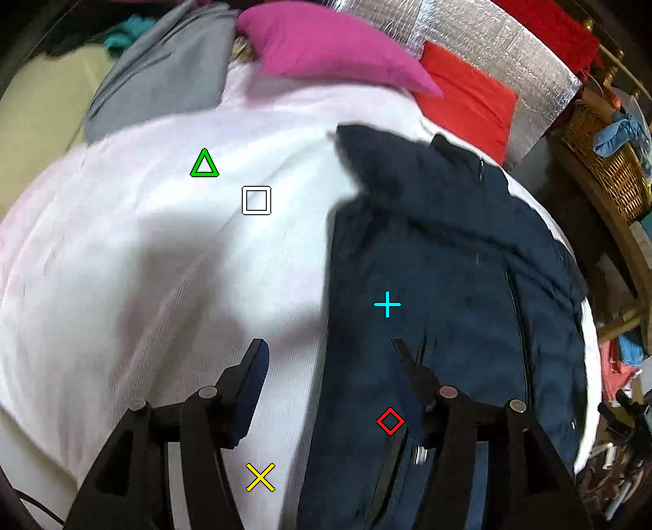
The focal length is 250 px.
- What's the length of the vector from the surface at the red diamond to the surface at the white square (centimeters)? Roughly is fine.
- I get 21 cm.
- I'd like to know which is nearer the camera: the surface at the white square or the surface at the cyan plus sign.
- The surface at the cyan plus sign is nearer.
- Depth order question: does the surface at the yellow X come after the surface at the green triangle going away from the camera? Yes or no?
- no
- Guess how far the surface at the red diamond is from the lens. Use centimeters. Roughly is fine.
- Estimated at 14 cm.
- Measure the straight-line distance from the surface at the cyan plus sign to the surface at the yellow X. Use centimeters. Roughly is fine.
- I'd say 15 cm.
